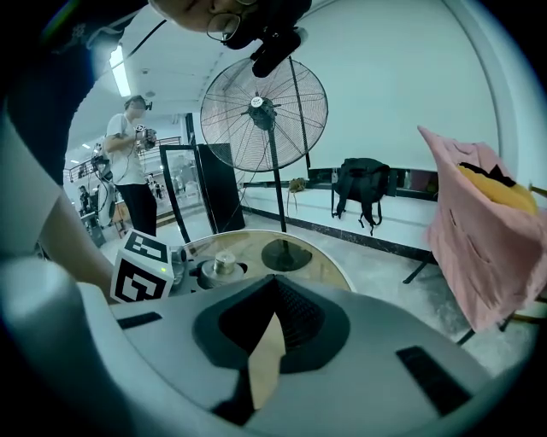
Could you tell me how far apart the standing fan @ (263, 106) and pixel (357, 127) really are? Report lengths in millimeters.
818 millimetres
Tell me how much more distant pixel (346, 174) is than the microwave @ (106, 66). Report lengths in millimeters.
not found
